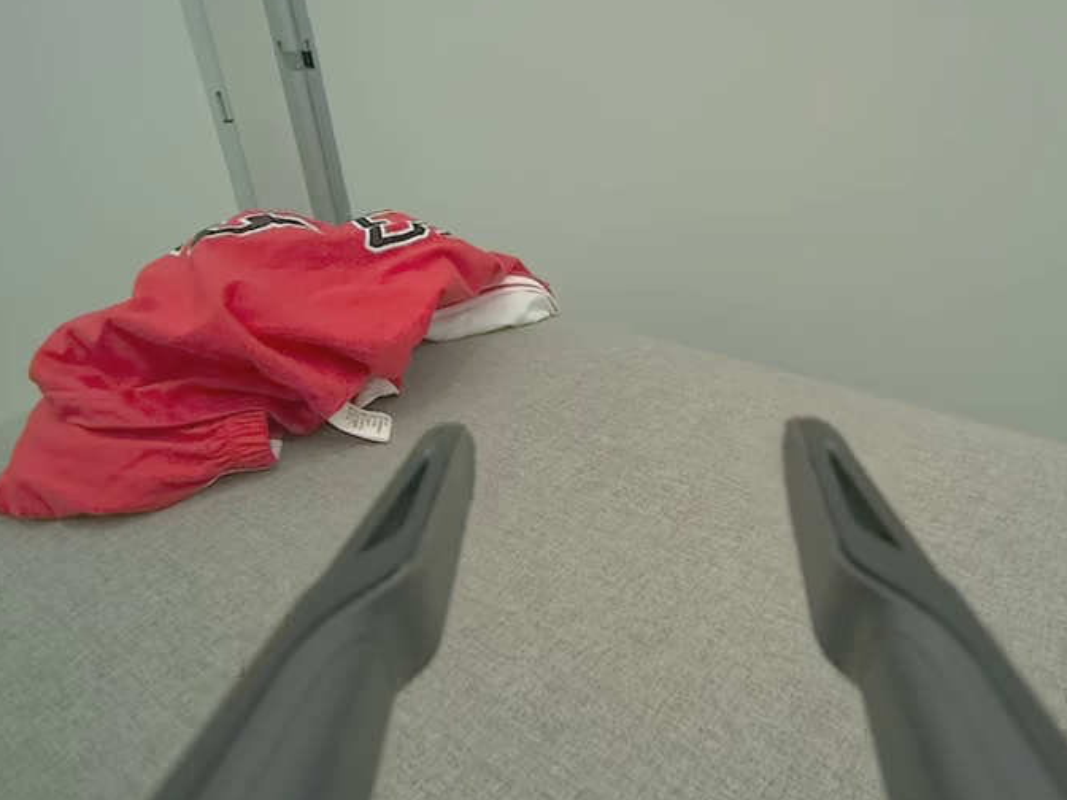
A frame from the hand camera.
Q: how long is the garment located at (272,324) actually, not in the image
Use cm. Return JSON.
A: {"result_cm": 23.9}
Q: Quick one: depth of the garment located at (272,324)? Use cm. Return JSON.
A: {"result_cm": 34.4}
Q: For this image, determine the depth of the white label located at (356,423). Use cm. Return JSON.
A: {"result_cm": 37.2}
